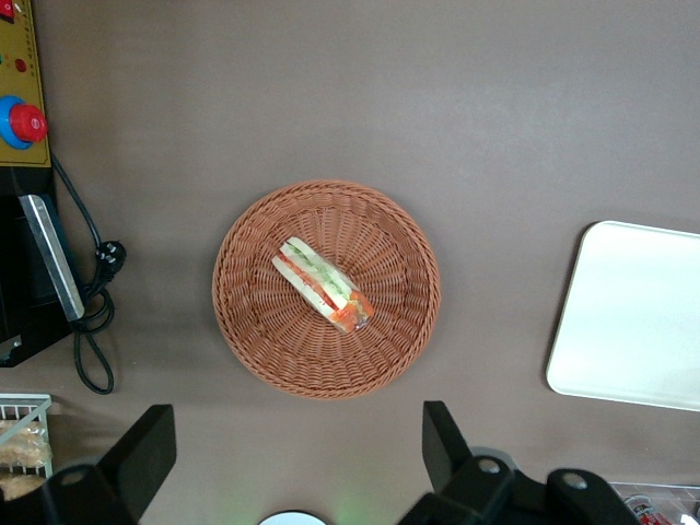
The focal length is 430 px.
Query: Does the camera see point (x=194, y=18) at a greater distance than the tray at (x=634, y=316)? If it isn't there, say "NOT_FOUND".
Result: No
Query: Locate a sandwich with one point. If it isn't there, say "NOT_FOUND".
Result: (x=321, y=288)
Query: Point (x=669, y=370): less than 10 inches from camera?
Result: No
